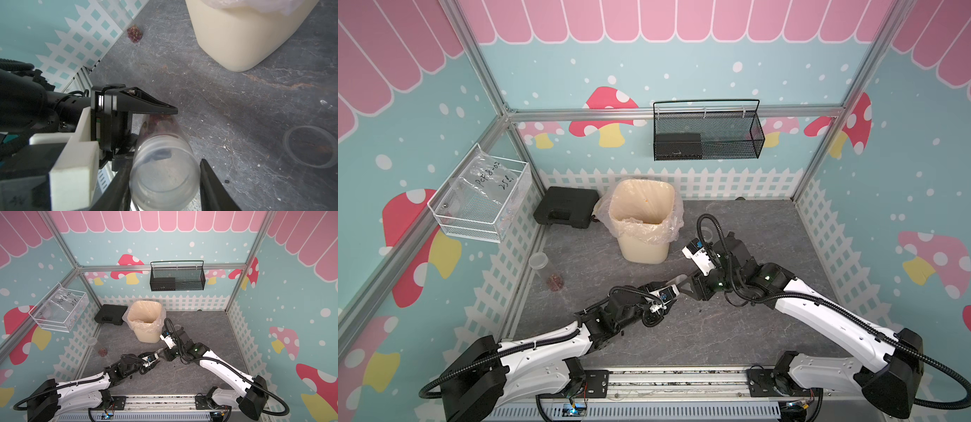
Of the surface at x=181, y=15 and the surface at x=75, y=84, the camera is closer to the surface at x=181, y=15.
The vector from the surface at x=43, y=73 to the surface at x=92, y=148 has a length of 66 cm.
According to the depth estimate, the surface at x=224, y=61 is 28 cm from the camera.
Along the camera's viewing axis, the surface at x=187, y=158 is 9 cm out.
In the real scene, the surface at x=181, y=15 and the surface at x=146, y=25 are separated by 15 cm, point to point.
